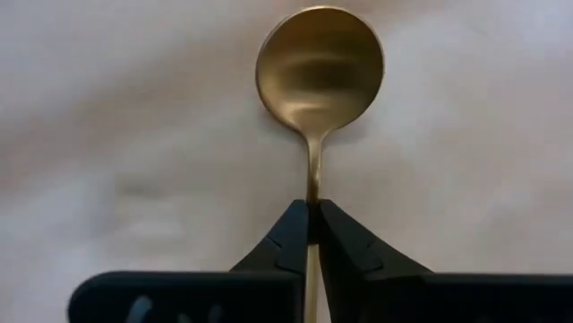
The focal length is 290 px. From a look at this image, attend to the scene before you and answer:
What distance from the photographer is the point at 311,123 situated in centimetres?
9.5

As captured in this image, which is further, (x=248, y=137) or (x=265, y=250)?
(x=248, y=137)

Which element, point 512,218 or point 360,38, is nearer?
point 360,38

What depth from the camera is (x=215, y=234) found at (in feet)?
0.341

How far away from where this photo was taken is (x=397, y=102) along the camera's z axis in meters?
0.102

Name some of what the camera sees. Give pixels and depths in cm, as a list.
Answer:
- gold spoon (318,67): 9.1 cm

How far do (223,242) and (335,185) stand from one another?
45mm

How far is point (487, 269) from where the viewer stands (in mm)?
120

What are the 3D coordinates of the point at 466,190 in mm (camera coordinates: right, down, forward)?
(69, 10, 112)

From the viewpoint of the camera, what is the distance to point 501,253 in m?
0.119

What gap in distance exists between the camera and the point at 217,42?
92 millimetres

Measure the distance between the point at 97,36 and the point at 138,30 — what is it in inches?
0.49

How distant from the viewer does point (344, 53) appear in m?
0.091

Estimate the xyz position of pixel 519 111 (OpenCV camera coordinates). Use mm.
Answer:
(88, -20, 108)

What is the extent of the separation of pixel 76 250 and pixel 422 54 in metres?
0.138

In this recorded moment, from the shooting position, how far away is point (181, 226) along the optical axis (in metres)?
0.102

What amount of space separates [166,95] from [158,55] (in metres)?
0.013

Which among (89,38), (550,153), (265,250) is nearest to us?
(265,250)
